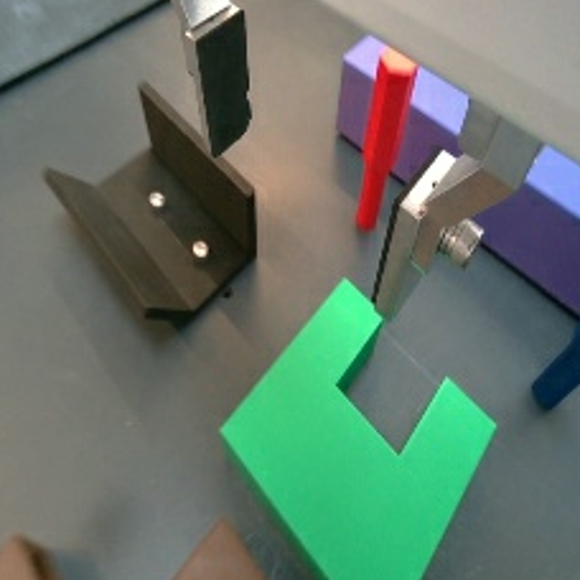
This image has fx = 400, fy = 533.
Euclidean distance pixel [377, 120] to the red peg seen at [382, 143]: 1.2 centimetres
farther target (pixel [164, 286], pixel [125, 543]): pixel [164, 286]
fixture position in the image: [153, 220]
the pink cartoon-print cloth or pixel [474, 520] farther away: not visible
